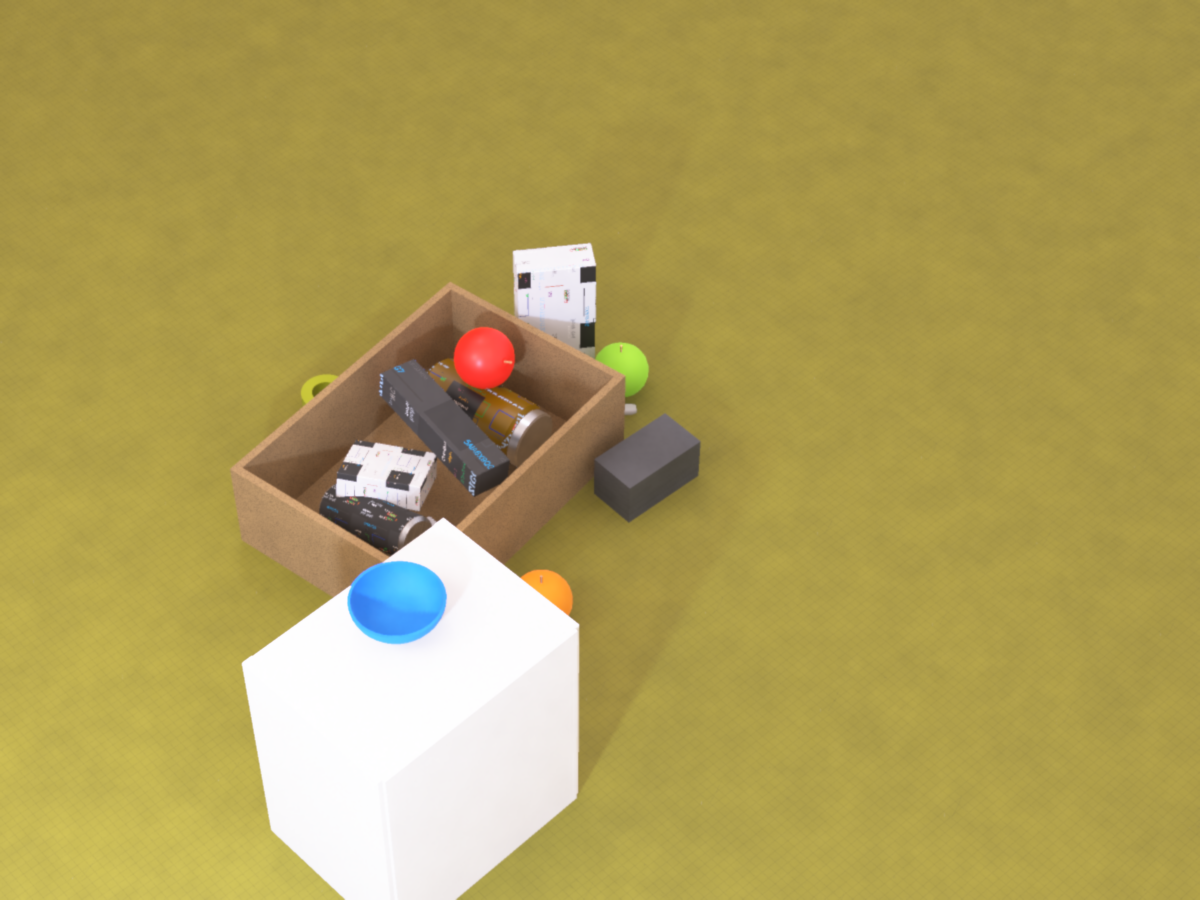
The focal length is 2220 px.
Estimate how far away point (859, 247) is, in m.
2.875
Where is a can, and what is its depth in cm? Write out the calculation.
Position in the image: (373, 520)
Edges: (364, 541), (382, 500)
Apparent size = sqrt((382 - 364)^2 + (541 - 500)^2) = 45 px
Real size: about 4.9 cm
Depth = focal length * real size / apparent size = 2220 * 4.9 / 45 = 241.7 cm
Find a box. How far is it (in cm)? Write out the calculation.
Position in the image: (444, 427)
Edges: (424, 443), (461, 409)
Apparent size = sqrt((461 - 424)^2 + (443 - 409)^2) = 50 px
Real size: about 5.6 cm
Depth = focal length * real size / apparent size = 2220 * 5.6 / 50 = 248.6 cm
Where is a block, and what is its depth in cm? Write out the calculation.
Position in the image: (646, 467)
Edges: (600, 498), (693, 436)
Apparent size = sqrt((693 - 600)^2 + (498 - 436)^2) = 112 px
Real size: about 12.9 cm
Depth = focal length * real size / apparent size = 2220 * 12.9 / 112 = 255.7 cm
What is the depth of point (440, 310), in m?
2.640
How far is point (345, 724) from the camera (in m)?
2.012
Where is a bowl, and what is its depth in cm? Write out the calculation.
Position in the image: (397, 602)
Edges: (347, 602), (446, 602)
Apparent size = 446 - 347 = 99 px
Real size: about 9.3 cm
Depth = focal length * real size / apparent size = 2220 * 9.3 / 99 = 208.5 cm
